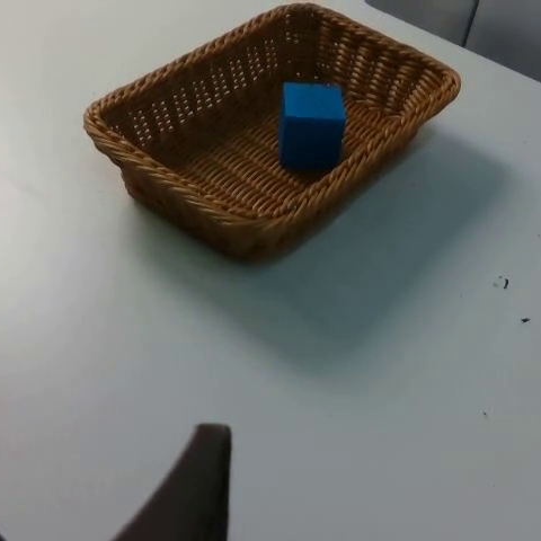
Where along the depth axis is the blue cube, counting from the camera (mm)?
554
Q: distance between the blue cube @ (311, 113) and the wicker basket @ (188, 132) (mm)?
116
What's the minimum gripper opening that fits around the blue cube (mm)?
53
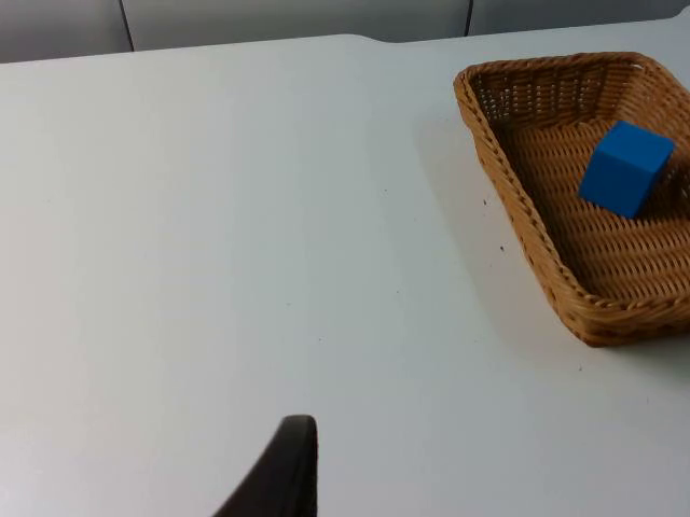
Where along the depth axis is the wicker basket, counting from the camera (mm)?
512
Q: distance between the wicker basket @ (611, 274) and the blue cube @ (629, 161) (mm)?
90
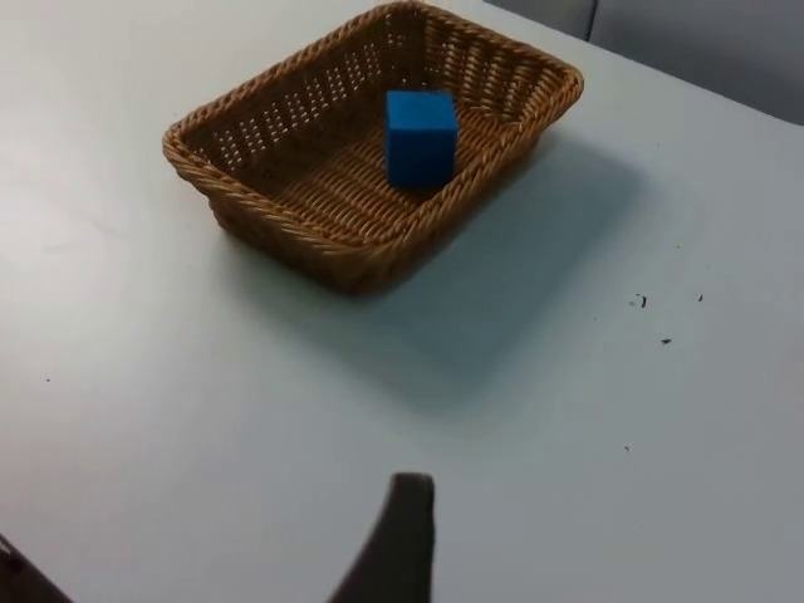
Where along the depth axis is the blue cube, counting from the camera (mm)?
558
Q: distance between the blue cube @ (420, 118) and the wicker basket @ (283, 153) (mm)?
116
